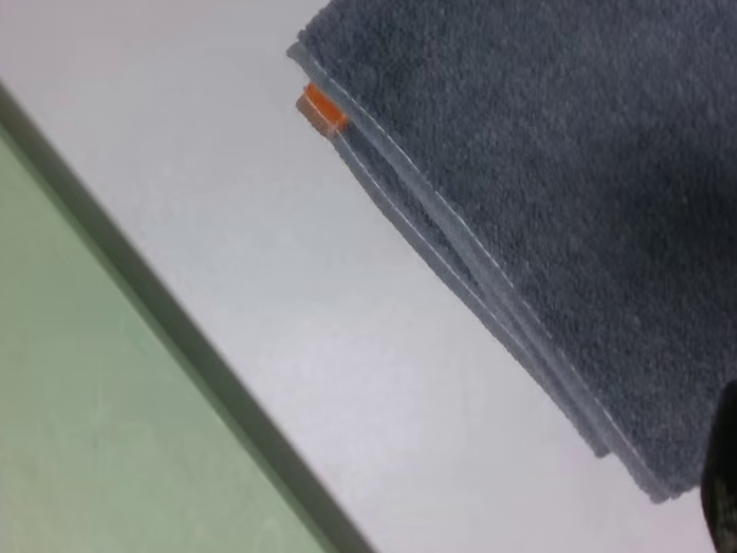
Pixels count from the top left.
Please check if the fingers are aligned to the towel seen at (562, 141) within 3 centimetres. no
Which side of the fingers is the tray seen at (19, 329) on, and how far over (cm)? 12 to the left
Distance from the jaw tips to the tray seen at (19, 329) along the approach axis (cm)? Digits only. 20
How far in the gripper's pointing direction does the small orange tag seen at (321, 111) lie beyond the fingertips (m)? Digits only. 0.19
